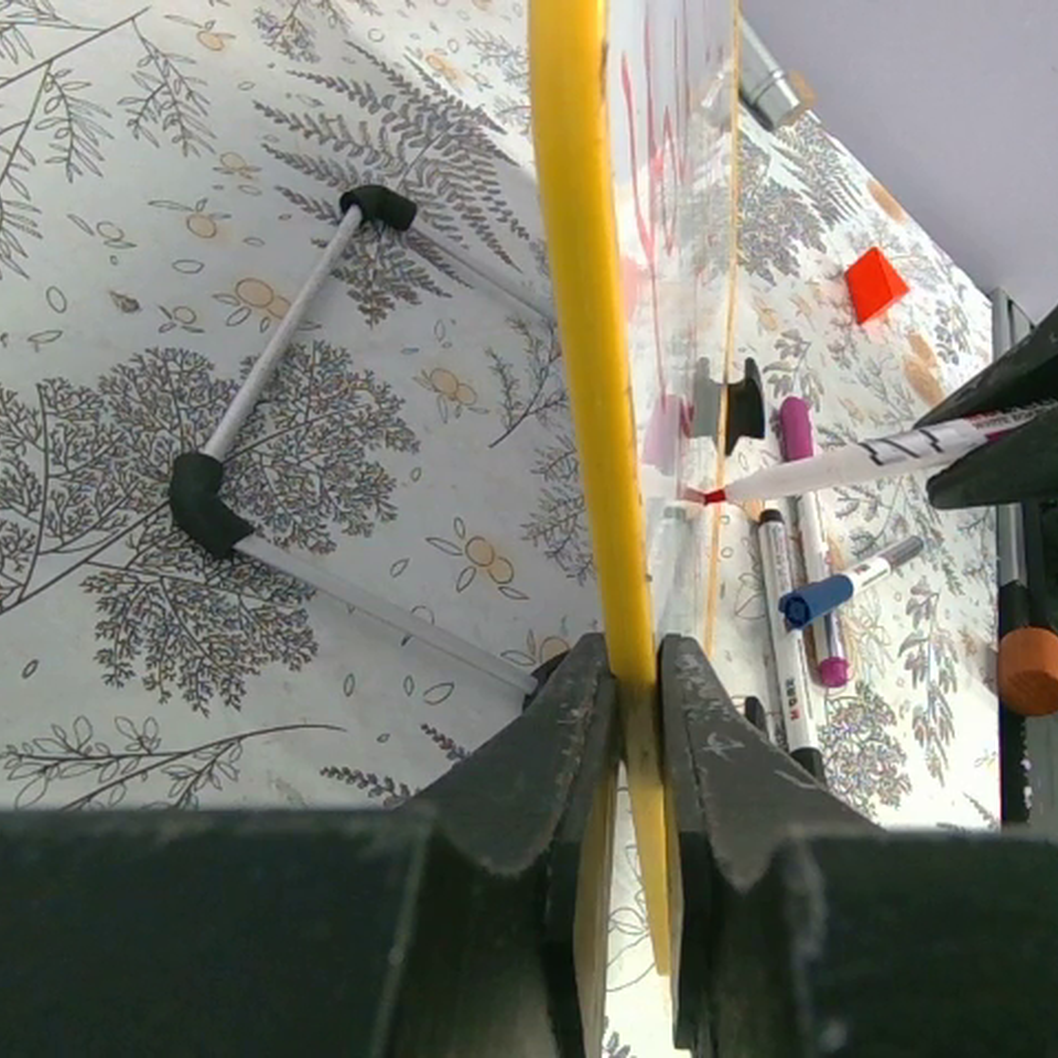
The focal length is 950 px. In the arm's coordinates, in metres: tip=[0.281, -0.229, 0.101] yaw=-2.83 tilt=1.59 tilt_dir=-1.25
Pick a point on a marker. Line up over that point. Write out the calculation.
Marker: at (799, 430)
Where the gripper would land: (379, 850)
Offset right in the image ≈ 0.147 m
Offset up in the image ≈ 0.222 m
Image right, in the arm's axes = (cos(yaw), sin(yaw)) = (cos(-2.83), sin(-2.83)) = (-0.952, -0.307)
Image up, in the arm's axes = (-sin(yaw), cos(yaw)) = (0.307, -0.952)
Move = offset right × image right + offset up × image up = 0.147 × (-0.952, -0.307) + 0.222 × (0.307, -0.952) = (-0.072, -0.256) m
New position = tip + move = (0.281, -0.229) + (-0.072, -0.256) = (0.209, -0.485) m
Distance to move = √((-0.072)² + (-0.256)²) = 0.266 m
Lined up already (within 0.02 m)? 0.266 ≥ 0.02, so no
